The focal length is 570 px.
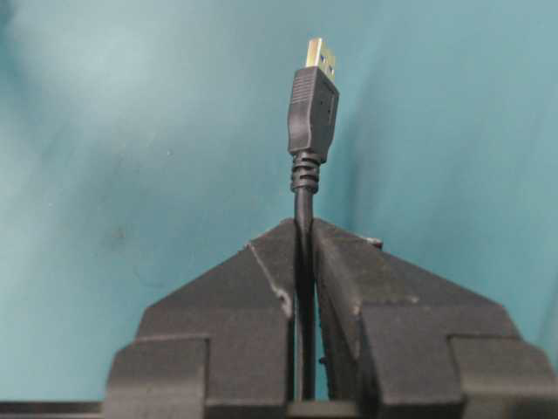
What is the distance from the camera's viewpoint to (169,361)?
6.7cm

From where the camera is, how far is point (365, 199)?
0.652ft

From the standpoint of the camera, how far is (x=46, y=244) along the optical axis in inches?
7.25

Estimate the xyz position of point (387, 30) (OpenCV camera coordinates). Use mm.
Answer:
(43, -71, 216)

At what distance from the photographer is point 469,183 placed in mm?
203

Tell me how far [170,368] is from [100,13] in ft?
0.575

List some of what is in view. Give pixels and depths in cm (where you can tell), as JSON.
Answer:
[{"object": "plug", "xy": [313, 105], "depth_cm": 16.0}, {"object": "wire", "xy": [302, 228]}]

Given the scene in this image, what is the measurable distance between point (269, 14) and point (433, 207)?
0.094 m

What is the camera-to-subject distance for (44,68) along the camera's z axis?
0.199 m

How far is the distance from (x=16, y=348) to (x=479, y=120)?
177 mm

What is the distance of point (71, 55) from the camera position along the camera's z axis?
0.660 ft

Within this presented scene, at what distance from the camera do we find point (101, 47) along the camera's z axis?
203 mm

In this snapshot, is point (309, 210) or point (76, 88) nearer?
point (309, 210)

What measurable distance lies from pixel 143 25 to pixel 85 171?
59 millimetres

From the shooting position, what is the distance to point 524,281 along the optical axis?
0.644 ft

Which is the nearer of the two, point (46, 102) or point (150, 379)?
point (150, 379)

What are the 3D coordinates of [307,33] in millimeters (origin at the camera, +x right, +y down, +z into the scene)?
(12, -69, 212)

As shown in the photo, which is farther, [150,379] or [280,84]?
[280,84]
